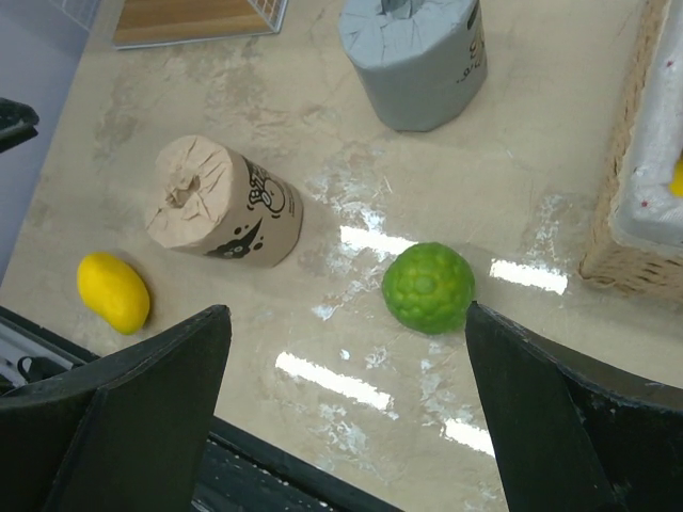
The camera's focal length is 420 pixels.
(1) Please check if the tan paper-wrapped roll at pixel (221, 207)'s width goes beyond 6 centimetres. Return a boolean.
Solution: True
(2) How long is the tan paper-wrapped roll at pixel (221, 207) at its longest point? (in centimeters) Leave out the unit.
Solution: 13.4
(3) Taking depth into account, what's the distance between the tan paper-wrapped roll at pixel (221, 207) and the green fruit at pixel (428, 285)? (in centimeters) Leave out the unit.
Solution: 17.8
